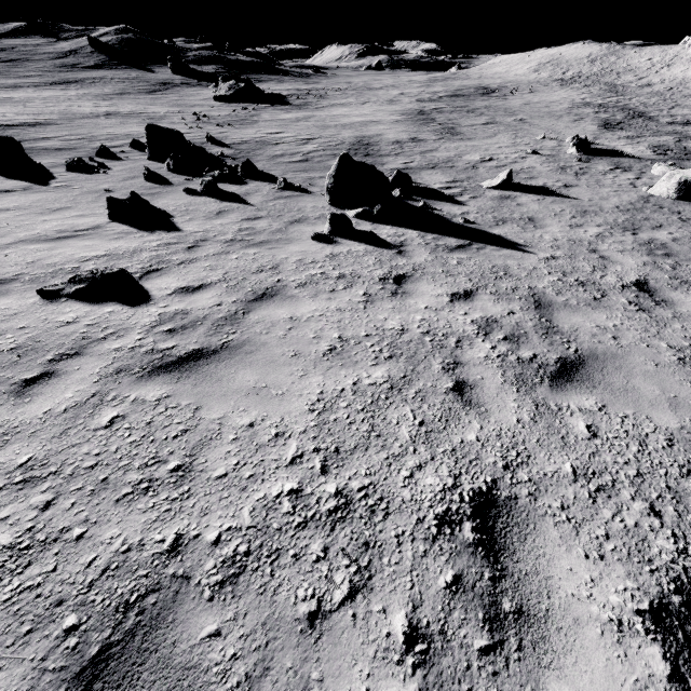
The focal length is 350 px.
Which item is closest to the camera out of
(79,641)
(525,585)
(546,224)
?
(79,641)

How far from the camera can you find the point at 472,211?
31.9 feet

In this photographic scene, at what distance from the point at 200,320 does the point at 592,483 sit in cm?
434

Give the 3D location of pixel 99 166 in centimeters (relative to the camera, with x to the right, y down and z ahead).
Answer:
(-958, -697, 1348)

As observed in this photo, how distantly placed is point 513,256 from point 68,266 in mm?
8097

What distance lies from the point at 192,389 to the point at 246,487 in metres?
1.27

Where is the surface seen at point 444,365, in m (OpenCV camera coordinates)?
(1.08, 0.22, 3.77)

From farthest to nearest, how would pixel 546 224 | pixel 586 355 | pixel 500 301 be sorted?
pixel 546 224 → pixel 500 301 → pixel 586 355

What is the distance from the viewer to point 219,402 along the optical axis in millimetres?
3148

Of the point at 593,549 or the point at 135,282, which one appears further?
the point at 135,282

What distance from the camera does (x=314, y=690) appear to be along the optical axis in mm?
1591

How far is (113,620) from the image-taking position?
1.78m

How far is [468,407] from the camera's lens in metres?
3.22

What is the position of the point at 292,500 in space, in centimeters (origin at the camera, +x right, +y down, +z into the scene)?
(-37, 106, 237)

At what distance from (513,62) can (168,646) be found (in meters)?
106

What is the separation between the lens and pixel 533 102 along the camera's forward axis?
37.3 metres

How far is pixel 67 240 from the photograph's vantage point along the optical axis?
22.8 ft

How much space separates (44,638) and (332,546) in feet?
4.85

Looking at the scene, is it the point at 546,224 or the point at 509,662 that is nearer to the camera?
the point at 509,662

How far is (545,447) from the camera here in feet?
9.37

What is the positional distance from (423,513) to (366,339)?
220 cm

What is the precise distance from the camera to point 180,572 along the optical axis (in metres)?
1.97

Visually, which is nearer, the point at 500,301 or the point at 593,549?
the point at 593,549
